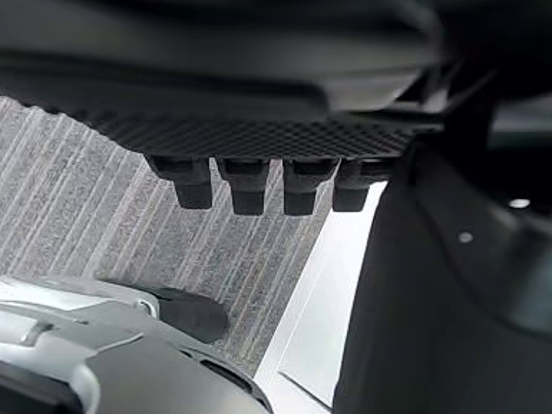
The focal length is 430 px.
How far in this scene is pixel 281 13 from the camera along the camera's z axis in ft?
0.158

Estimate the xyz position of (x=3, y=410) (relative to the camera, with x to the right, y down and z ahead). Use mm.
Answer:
(-42, 31, 62)

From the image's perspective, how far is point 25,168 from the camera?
583 millimetres

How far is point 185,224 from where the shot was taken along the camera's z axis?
2.039 ft

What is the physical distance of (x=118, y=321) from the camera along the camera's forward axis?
152 millimetres

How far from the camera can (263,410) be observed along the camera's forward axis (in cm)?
10.3

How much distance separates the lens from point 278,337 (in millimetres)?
607

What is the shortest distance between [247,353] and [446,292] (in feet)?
1.987

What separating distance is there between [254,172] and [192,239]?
1.719ft

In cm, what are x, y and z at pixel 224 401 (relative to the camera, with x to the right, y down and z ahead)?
(-1.1, 4.2, 8.8)

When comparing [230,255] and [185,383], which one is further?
[230,255]

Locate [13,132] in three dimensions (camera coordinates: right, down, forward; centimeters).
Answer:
(-35.0, -9.8, 58.6)

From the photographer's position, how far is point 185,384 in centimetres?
8.7

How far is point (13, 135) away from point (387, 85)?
0.648m

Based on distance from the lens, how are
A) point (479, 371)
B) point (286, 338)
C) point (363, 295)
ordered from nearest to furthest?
1. point (479, 371)
2. point (363, 295)
3. point (286, 338)

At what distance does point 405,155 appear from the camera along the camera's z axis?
6.4 cm

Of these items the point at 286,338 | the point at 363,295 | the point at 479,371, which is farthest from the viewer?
the point at 286,338

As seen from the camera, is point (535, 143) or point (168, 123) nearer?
point (535, 143)

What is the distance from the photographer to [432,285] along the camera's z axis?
5.2 centimetres

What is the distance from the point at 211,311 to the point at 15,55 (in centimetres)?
57.0

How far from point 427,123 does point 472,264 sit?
0.97 inches

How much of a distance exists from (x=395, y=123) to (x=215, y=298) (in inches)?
22.84

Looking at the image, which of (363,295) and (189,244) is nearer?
(363,295)
